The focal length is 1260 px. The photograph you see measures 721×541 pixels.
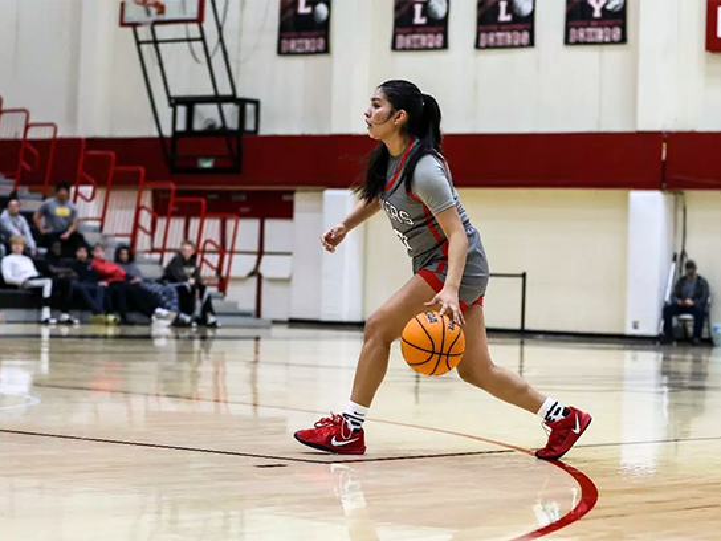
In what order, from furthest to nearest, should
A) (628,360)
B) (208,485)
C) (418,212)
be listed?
1. (628,360)
2. (418,212)
3. (208,485)

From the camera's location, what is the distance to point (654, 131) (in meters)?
20.9

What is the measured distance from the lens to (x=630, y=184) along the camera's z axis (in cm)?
2120

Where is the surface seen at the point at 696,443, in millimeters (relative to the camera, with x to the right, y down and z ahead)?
(1677, 863, 6301)

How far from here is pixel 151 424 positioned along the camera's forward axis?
631 cm

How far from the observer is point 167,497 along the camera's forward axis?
4.22 meters

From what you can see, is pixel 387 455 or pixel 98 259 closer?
pixel 387 455

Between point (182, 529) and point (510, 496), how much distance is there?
1338 mm

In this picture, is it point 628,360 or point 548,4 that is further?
point 548,4

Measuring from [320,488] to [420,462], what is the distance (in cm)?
90

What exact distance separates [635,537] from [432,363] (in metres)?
1.54

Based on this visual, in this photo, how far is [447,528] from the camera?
388 centimetres

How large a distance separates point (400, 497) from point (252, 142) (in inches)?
771

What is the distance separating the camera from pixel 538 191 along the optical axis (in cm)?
2221

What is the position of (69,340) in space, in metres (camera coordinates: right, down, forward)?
(-3.25, 0.78, 14.07)

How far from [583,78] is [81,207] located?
9.72 metres

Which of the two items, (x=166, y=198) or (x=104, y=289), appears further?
(x=166, y=198)

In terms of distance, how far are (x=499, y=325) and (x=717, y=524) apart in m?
18.6

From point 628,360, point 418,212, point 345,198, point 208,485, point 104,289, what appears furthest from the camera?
point 345,198

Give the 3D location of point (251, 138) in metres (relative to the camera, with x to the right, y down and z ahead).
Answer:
(-2.05, -2.48, 23.66)

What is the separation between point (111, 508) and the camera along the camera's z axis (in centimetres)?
399

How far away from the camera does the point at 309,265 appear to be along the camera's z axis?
23.8m

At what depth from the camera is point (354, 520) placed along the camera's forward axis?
3.95 meters
